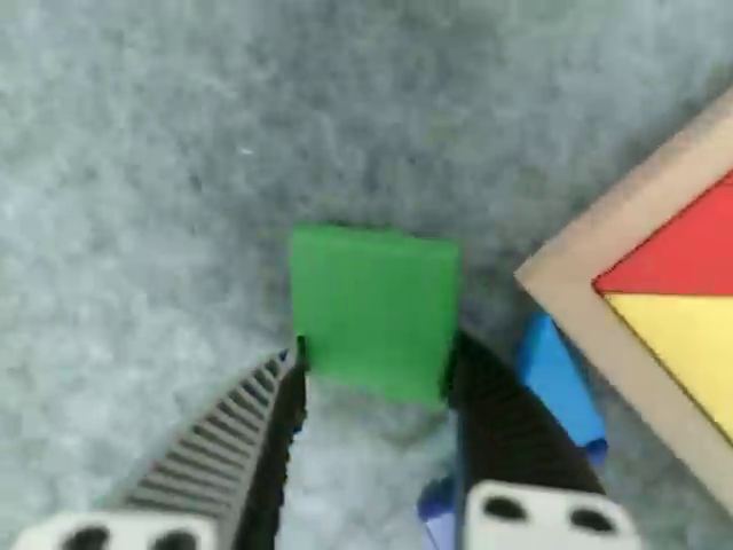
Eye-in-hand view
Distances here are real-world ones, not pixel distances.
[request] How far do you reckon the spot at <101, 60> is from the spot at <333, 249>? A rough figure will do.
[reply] 0.06 m
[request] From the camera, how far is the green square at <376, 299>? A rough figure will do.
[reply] 0.11 m
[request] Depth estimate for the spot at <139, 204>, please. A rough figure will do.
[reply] 0.12 m
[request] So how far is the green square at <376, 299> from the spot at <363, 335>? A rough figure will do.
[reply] 0.01 m
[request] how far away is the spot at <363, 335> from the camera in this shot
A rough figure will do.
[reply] 0.11 m
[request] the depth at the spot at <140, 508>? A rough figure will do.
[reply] 0.08 m
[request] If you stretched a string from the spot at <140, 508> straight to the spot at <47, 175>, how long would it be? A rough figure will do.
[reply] 0.08 m
